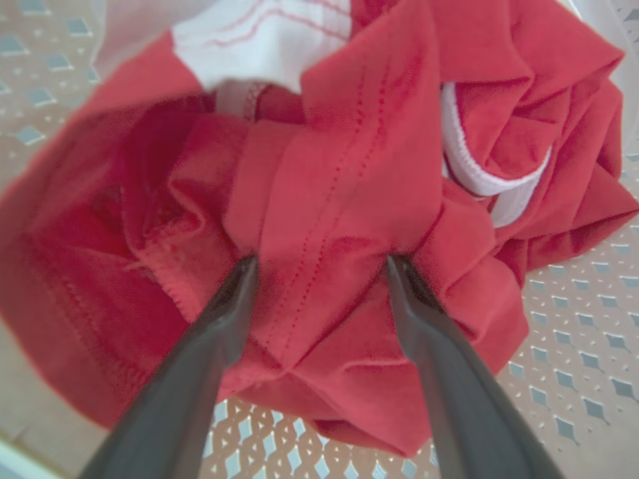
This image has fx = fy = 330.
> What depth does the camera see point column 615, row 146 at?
Around 13 cm.
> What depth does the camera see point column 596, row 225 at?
Around 14 cm.
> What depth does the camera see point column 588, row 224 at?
Around 14 cm.
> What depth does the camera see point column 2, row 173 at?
Around 10 cm.
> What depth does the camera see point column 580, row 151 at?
Around 12 cm.
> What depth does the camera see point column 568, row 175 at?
Around 12 cm.
